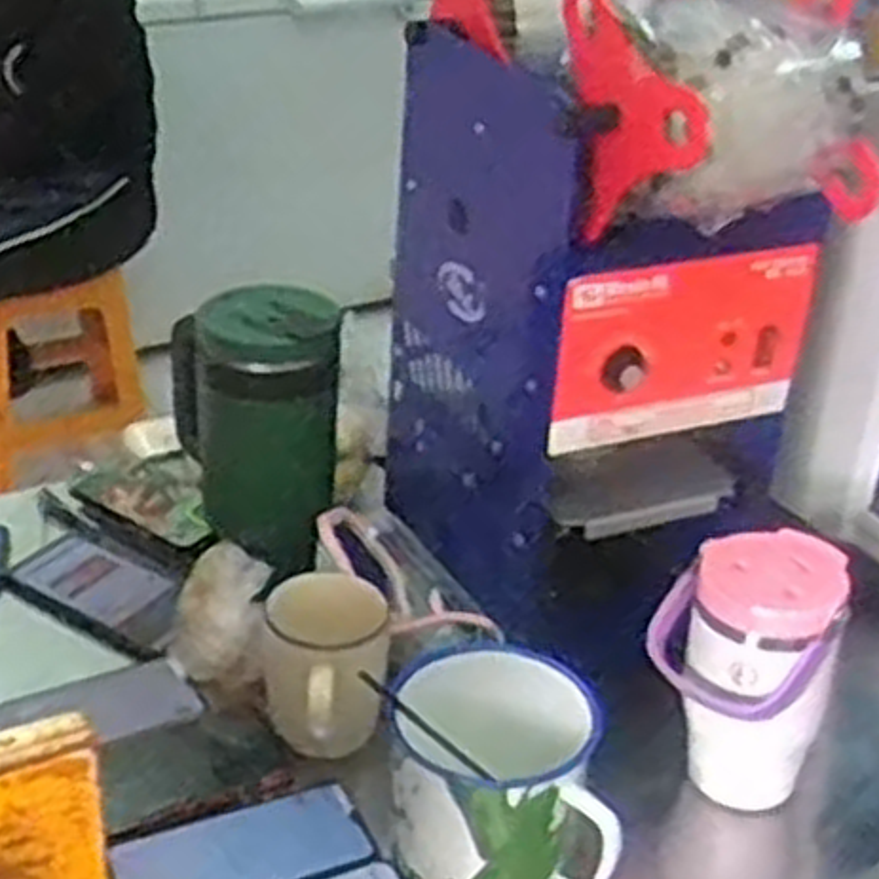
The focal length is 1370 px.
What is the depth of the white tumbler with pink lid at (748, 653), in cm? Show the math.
Endpoints: (747, 531), (747, 813)
Actual size: about 18.5 cm
Apparent size = 813 - 531 = 282 px
Distance = focal length * actual size / apparent size = 1370 * 18.5 / 282 = 89.9 cm
